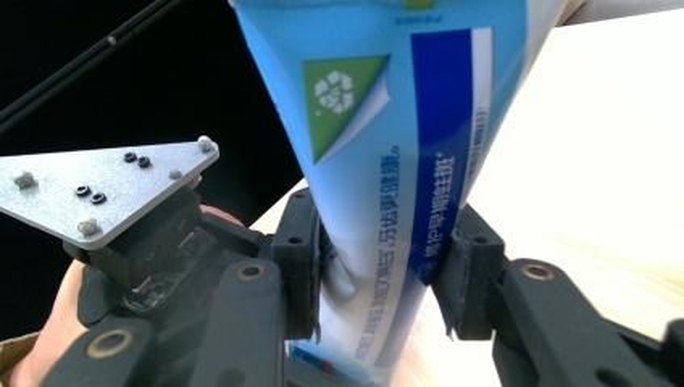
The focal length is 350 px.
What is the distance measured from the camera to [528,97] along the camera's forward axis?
0.368 metres

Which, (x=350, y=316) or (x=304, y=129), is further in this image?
(x=350, y=316)

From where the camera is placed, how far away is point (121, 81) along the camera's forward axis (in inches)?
40.49

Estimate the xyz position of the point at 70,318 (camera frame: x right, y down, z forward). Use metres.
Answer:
(-0.140, 0.065, 0.180)

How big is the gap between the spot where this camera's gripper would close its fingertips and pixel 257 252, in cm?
9.1

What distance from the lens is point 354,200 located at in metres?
0.066

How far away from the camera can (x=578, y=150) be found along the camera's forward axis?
0.281m

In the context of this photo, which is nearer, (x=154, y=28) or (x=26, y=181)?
(x=26, y=181)

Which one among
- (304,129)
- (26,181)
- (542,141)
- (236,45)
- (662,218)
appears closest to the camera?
(304,129)

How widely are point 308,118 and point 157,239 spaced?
0.362ft

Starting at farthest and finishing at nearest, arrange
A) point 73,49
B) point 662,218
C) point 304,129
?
point 73,49 > point 662,218 > point 304,129

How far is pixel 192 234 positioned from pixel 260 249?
0.034 m

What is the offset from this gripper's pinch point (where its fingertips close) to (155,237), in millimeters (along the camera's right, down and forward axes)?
(-82, 11, 25)

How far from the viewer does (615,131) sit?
27.4cm

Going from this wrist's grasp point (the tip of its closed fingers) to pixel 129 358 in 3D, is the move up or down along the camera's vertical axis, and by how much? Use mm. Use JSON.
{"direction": "down", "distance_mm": 18}

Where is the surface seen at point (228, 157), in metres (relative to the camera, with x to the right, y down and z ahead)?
(-0.401, -0.127, 1.242)

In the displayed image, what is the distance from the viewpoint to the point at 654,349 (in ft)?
0.201

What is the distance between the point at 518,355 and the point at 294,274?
0.048 metres

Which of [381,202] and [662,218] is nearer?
[381,202]

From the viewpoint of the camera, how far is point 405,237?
2.85 inches

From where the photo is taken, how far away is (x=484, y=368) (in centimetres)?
20.4

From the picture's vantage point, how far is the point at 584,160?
0.888ft

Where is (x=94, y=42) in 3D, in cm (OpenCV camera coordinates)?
(-69.7, -42.5, 98.2)

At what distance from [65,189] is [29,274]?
4.007 ft

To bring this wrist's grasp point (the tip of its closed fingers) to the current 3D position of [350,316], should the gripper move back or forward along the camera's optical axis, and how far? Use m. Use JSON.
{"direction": "back", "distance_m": 0.025}

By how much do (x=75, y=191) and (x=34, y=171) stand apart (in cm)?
2.0

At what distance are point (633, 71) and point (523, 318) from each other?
36.0 cm
